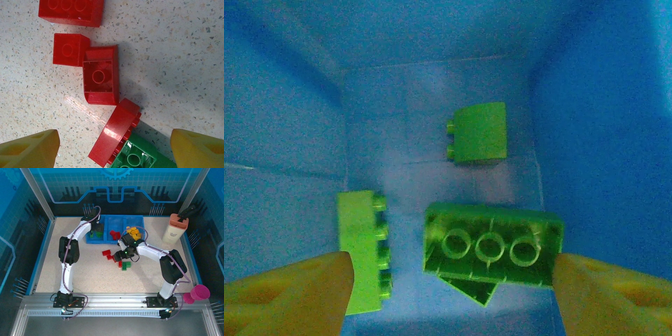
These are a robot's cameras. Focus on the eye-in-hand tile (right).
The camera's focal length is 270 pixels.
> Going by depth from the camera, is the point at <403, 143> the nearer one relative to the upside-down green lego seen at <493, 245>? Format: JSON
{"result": false}
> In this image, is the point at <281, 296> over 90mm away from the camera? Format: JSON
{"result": false}
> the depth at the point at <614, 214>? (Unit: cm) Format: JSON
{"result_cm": 9.9}
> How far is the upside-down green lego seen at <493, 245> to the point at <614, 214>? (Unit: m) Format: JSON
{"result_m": 0.054}
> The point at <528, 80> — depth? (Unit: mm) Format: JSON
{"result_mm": 177}
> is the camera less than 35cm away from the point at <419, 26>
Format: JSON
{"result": true}
